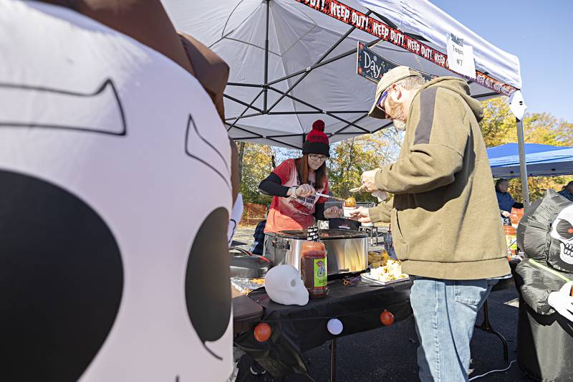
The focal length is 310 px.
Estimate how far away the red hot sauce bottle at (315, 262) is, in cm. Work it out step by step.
Opposite edges: (312, 226), (314, 298)
True span: about 32.5 cm
Apparent span = sqrt((314 - 312)^2 + (298 - 226)^2) = 72 px
Depth = focal length * true span / apparent span = 310 * 32.5 / 72 = 139.9 cm
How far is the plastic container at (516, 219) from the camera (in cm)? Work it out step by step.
Opposite edges: (522, 208), (513, 227)
True span: about 22.0 cm
Apparent span = sqrt((522 - 513)^2 + (227 - 208)^2) = 21 px
Depth = focal length * true span / apparent span = 310 * 22.0 / 21 = 324.8 cm
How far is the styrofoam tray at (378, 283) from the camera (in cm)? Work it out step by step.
Opposite edges: (360, 275), (409, 280)
True span: about 26.0 cm
Apparent span = sqrt((409 - 360)^2 + (280 - 275)^2) = 49 px
Depth = focal length * true span / apparent span = 310 * 26.0 / 49 = 164.5 cm
